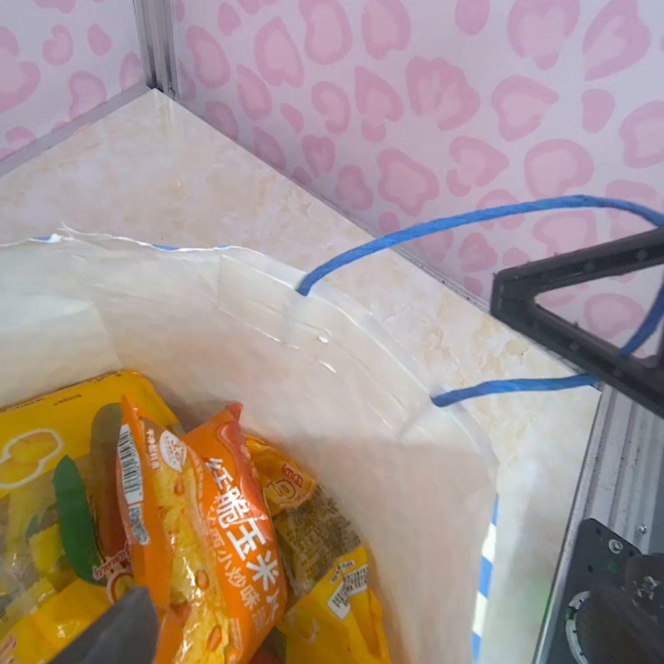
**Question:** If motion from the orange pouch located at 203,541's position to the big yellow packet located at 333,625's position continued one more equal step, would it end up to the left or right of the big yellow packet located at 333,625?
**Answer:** Right

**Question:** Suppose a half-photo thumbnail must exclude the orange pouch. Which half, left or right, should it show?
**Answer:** Right

